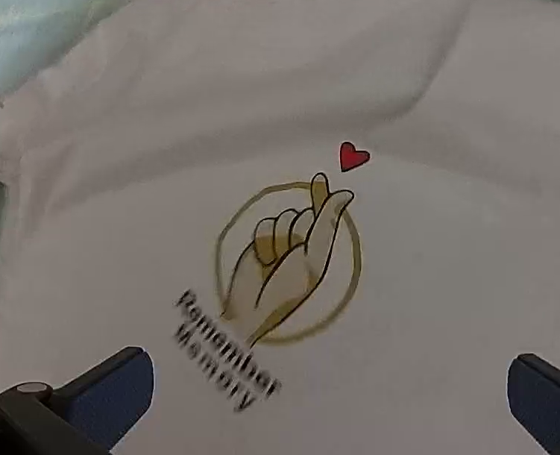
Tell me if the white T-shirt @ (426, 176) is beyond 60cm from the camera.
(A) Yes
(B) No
B
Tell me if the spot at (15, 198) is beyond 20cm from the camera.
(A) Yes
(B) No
A
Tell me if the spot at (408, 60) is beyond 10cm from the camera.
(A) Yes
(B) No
A
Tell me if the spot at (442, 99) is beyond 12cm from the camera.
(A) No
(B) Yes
B
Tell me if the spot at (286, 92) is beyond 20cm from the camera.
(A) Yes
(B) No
A
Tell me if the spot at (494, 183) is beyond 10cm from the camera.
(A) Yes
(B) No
A
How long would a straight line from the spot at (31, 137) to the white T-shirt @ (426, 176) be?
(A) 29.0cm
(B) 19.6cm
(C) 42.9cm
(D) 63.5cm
A
